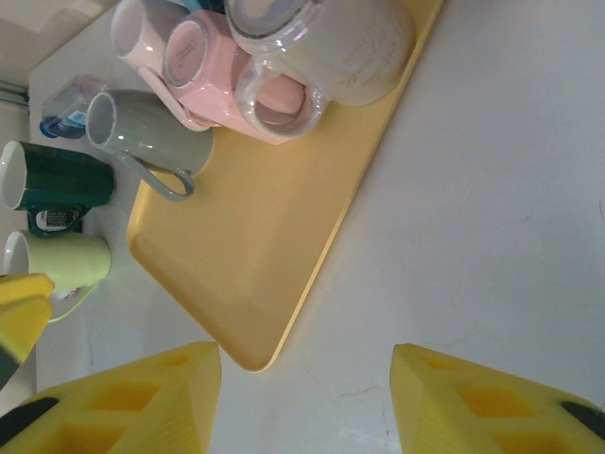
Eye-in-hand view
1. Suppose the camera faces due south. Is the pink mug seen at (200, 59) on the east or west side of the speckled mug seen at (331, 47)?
East
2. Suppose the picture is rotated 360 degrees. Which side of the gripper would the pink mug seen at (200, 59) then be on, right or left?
Left
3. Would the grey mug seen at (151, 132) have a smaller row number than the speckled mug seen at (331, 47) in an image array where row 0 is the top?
No
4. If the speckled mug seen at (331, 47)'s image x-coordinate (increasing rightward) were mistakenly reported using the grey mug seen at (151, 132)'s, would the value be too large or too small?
Too small
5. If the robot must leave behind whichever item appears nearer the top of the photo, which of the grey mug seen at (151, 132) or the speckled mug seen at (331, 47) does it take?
The grey mug
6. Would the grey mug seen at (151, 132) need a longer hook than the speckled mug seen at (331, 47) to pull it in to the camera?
Yes
